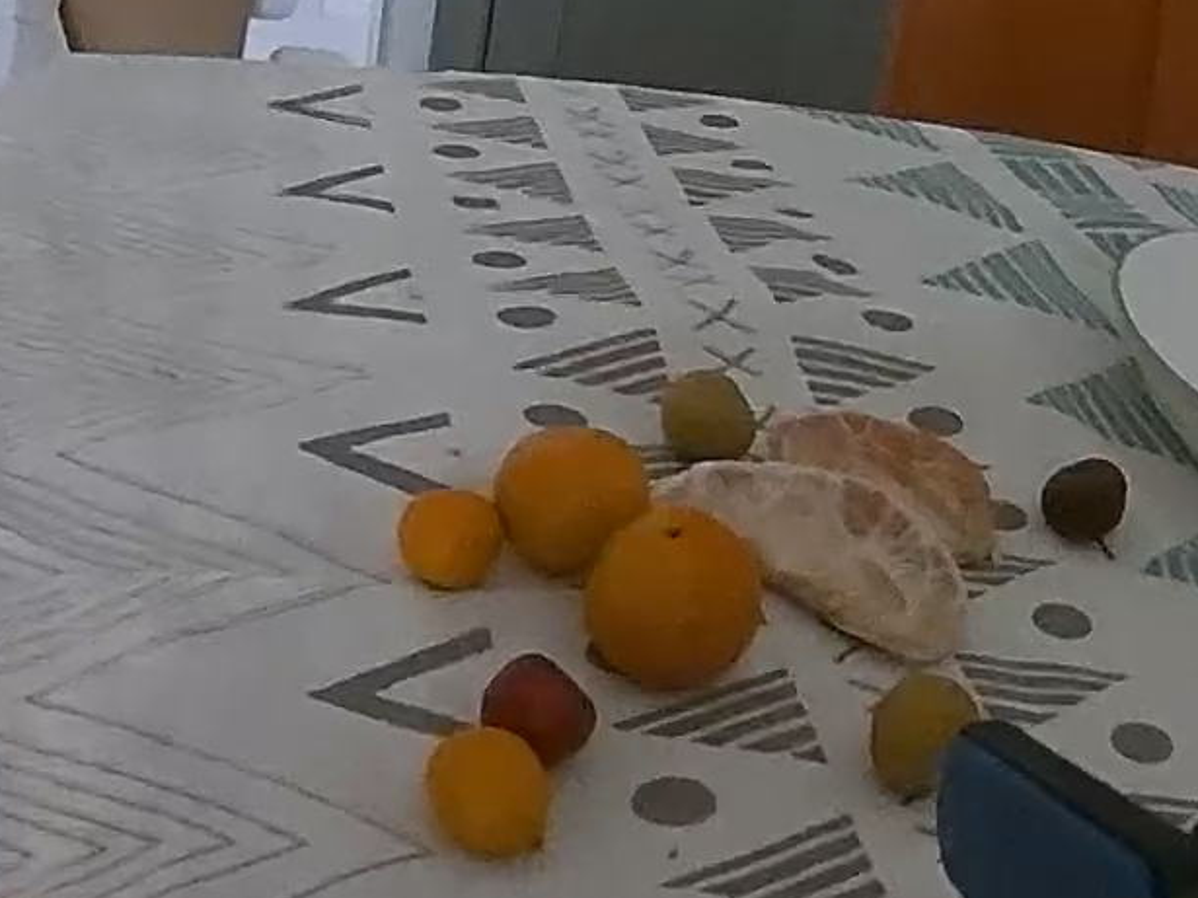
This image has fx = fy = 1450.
How wide should I open the fingers to get around the small orange fruit at (674, 604)? [m] Tell me briefly.
Around 0.039m, I'd say.
What distance separates the brown fruit at (534, 702) from the small orange fruit at (674, 604)? [m] Tell me briefly.
About 0.041m, straight-line.
What's the distance to the brown fruit at (534, 702) from the camera position? [m] Tell me briefly.
About 0.295m.
